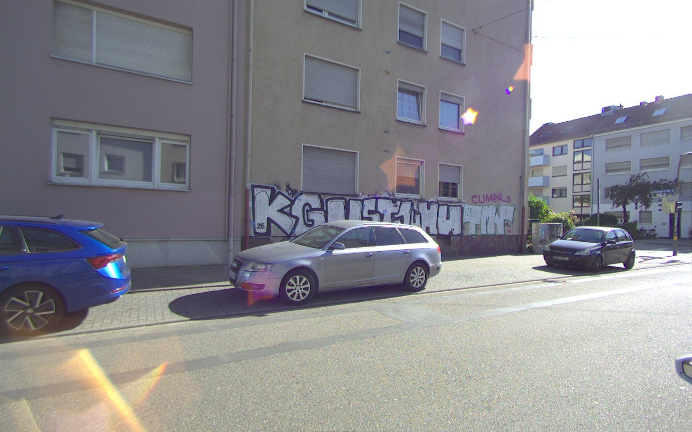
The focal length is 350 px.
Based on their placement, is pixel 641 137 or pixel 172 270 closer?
pixel 172 270

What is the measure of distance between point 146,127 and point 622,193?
3976 centimetres

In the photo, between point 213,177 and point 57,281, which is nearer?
point 57,281

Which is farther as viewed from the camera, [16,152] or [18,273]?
[16,152]

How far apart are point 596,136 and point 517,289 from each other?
46.0 metres

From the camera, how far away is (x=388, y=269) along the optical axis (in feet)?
25.0

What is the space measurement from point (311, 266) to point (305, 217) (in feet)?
15.9

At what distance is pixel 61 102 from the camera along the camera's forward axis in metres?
8.11

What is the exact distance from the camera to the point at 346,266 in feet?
22.5

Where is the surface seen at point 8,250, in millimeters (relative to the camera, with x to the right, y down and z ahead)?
(-4297, 390, 4488)

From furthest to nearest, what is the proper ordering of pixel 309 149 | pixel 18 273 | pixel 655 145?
pixel 655 145 > pixel 309 149 > pixel 18 273

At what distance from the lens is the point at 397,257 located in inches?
296

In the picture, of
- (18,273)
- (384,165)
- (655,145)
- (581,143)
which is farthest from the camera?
(581,143)

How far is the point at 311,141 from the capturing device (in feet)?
37.2

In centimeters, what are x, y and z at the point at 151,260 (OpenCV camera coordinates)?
(-504, 103, 909)

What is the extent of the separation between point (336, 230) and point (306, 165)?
4741mm

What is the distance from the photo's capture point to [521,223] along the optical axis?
16762mm

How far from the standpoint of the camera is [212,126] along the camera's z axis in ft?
31.9

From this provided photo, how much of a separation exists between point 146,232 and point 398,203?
8050 mm

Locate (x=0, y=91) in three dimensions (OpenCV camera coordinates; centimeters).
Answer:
(-745, -263, 760)

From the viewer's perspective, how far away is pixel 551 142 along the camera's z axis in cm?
4865

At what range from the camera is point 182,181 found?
9.58 m

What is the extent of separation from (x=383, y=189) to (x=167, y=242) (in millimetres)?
7138
